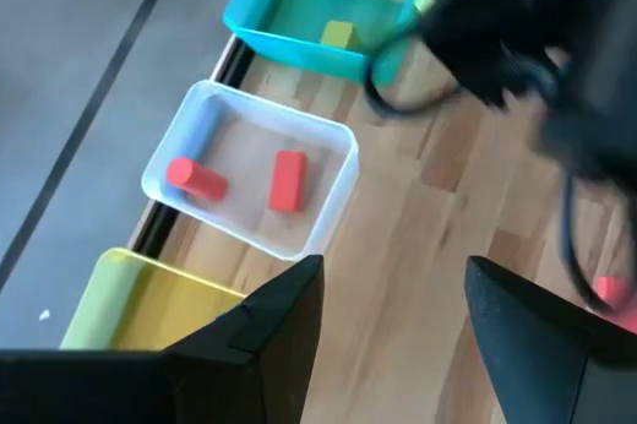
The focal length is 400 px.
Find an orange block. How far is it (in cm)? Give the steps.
Position in the image: (290, 159)
Endpoints: (283, 211), (293, 151)
Apparent size = √((293 - 283)² + (211 - 151)²) = 61 px
Real size ≈ 6.2 cm
Depth = focal length · real size / apparent size = 400 · 6.2 / 61 = 40.7 cm
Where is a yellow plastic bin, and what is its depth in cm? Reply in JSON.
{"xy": [148, 303], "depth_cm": 40.9}
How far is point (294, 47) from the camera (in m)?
0.394
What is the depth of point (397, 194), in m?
0.385
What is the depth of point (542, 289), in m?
0.084
